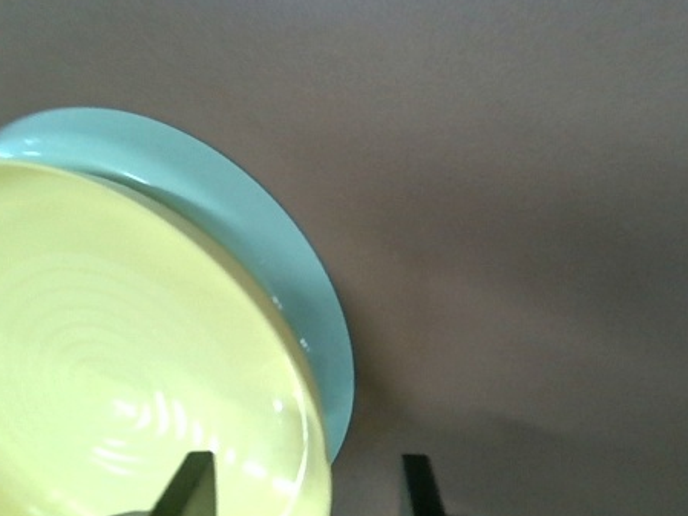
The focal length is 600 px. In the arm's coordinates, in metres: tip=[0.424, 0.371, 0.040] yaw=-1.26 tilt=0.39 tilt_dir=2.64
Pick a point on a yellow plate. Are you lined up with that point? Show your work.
Yellow plate: pixel (62, 339)
Where the gripper would land: (354, 398)
Error right in the image ≈ -0.109 m
Error up in the image ≈ 0.013 m
Image right, in the arm's axes = (cos(yaw), sin(yaw)) = (cos(-1.26), sin(-1.26)) = (0.306, -0.952)
Image up, in the arm's axes = (-sin(yaw), cos(yaw)) = (0.952, 0.306)
Move = error right × image right + error up × image up = -0.109 × (0.306, -0.952) + 0.013 × (0.952, 0.306) = (-0.021, 0.108) m
Goal = tip + move = (0.424, 0.371) + (-0.021, 0.108) = (0.403, 0.479) m
Length of the move = √((-0.021)² + 0.108²) = 0.110 m
Lined up (within 0.02 m)? 0.110 ≥ 0.02, so no
